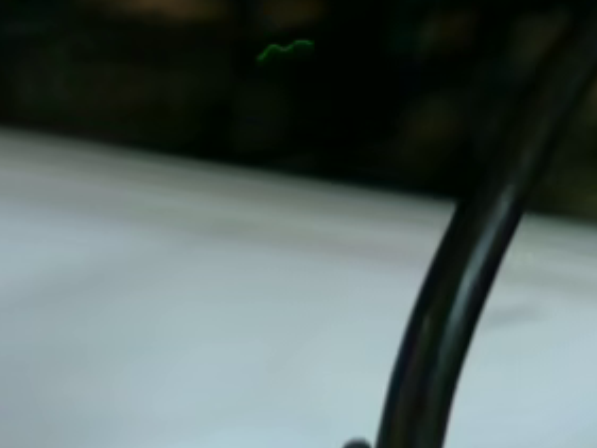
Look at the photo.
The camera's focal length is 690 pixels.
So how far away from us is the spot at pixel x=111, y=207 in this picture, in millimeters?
around 558 millimeters
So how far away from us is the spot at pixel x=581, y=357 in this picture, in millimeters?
around 533 millimeters
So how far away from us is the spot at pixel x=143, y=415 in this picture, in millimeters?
around 654 millimeters
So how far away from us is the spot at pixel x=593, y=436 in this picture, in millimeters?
around 567 millimeters
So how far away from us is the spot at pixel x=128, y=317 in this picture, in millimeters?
around 602 millimeters
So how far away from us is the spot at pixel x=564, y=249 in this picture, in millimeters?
around 517 millimeters
